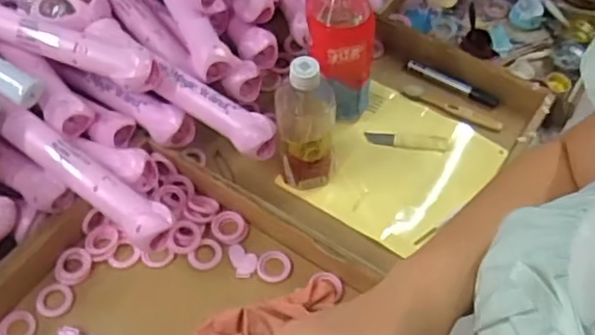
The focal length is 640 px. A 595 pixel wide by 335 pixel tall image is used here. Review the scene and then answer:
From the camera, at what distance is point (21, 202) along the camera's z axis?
705 mm

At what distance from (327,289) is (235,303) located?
99 mm

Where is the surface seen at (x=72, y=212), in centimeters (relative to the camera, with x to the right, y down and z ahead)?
(-24.5, 4.9, 70.6)

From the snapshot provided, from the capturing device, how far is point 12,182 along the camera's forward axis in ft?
2.28

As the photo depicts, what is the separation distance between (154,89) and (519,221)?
50.4cm

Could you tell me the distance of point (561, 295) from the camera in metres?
0.24

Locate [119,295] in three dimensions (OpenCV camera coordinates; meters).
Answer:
(-0.191, 0.137, 0.698)

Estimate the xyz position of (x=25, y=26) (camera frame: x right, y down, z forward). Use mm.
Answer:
(-292, -152, 698)

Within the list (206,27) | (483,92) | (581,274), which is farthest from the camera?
(483,92)

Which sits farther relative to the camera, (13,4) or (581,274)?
(13,4)

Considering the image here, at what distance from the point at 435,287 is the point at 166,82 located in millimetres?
467

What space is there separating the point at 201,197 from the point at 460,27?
0.45 metres

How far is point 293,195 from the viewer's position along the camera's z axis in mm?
763

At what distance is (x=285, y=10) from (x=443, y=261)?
558 mm

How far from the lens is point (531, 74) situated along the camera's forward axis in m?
0.87

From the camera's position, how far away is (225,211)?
74.3 centimetres

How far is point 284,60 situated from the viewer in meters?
0.88

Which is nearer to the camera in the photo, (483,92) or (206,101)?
(206,101)

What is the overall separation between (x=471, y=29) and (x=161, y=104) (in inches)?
17.37

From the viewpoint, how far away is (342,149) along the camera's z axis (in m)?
0.81

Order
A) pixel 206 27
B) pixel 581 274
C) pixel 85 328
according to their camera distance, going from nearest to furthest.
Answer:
pixel 581 274
pixel 85 328
pixel 206 27

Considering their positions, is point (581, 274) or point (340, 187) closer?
point (581, 274)

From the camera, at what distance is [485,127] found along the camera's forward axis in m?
0.81
